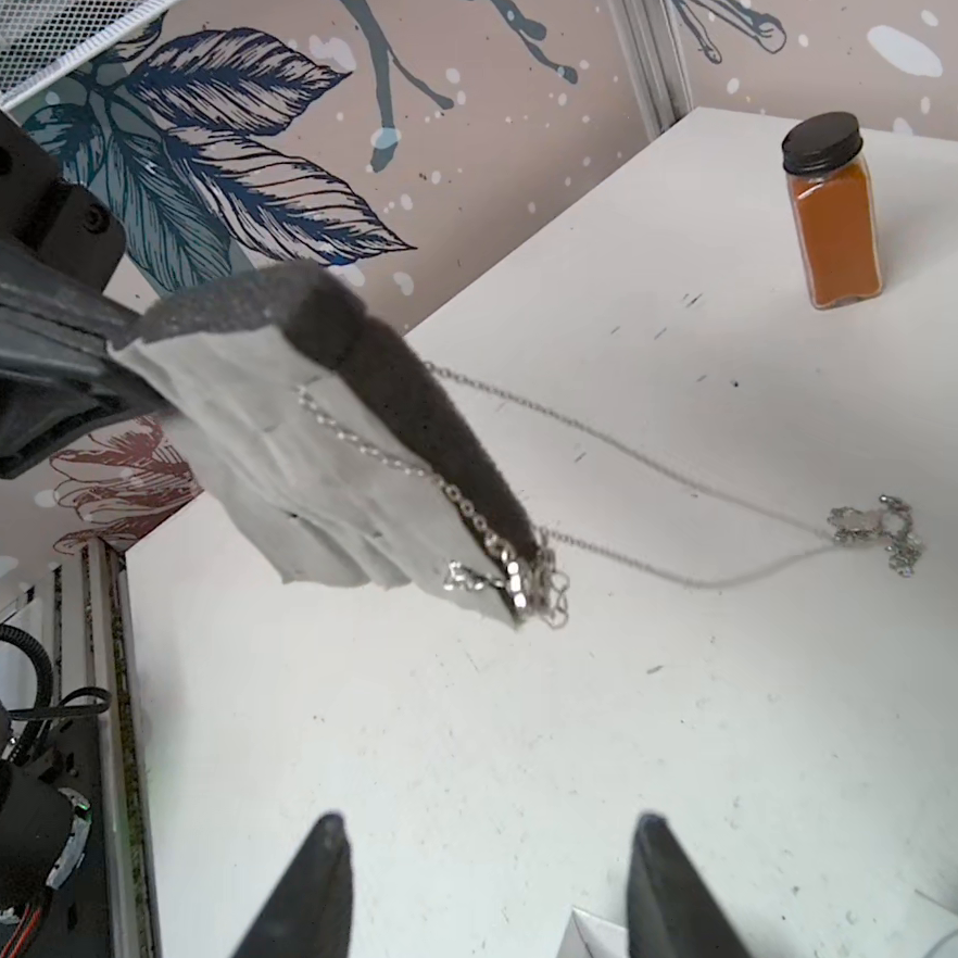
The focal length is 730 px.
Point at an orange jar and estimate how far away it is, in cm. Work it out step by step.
Position in the image: (821, 150)
Endpoints: (815, 117), (853, 299)
Span in pixels = sqrt((853 - 815)^2 + (299 - 117)^2) = 186 px
Physical span: about 11.0 cm
Distance = focal length * physical span / span in pixels = 730 * 11.0 / 186 = 43.2 cm
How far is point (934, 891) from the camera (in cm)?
26.4
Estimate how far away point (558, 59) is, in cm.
75.2
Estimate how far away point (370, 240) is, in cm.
73.5
